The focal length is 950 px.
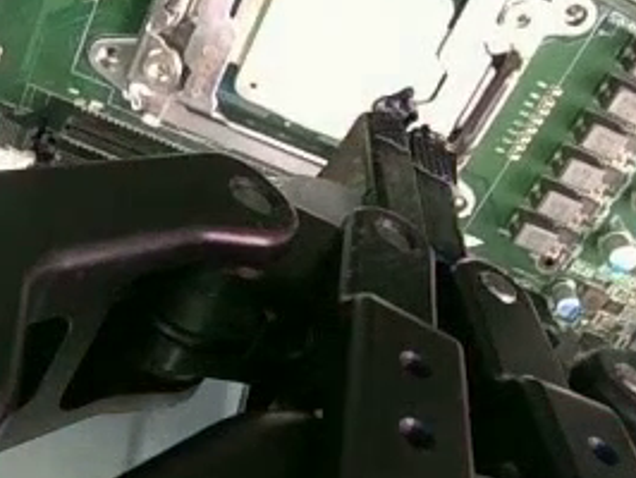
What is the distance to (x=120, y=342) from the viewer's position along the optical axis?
106 millimetres

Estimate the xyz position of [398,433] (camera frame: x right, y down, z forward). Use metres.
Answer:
(0.007, 0.017, 0.082)

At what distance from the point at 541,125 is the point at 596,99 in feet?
0.047

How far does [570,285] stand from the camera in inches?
10.14

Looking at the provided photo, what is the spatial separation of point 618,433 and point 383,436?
0.031 metres

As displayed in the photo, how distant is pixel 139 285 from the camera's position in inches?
4.10

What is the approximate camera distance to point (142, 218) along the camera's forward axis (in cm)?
9.7

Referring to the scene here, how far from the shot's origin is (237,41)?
0.215m

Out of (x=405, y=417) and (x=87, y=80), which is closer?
(x=405, y=417)

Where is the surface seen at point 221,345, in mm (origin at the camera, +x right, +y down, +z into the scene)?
(-11, 12, 108)

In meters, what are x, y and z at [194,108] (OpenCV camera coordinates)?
(-0.030, -0.032, 0.230)

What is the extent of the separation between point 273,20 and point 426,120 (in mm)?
43

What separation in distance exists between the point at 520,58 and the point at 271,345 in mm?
131

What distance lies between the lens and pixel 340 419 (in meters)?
0.082

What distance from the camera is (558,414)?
3.79 inches

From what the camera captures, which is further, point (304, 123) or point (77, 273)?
point (304, 123)

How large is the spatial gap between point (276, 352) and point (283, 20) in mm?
117

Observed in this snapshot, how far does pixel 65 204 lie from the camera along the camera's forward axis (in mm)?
93

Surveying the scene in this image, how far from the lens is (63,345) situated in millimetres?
93

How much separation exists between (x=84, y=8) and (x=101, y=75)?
0.64 inches

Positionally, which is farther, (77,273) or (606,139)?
(606,139)
